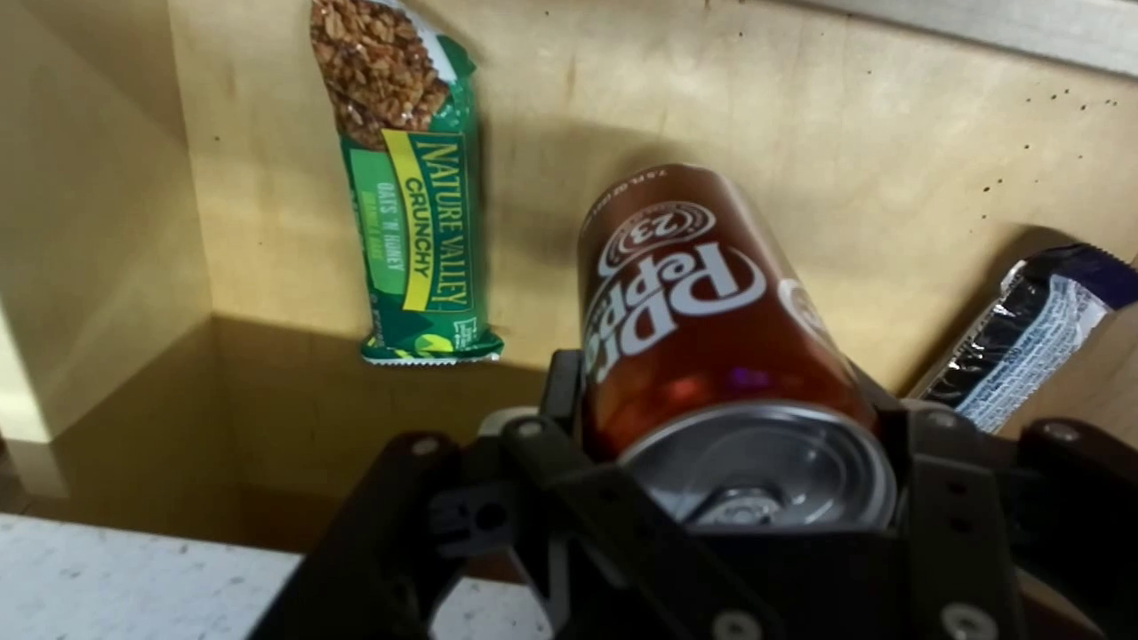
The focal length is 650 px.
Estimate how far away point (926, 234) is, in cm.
23.4
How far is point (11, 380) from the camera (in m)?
0.17
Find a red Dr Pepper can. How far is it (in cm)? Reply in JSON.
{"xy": [729, 412], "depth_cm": 11.6}
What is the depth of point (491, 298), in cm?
25.6
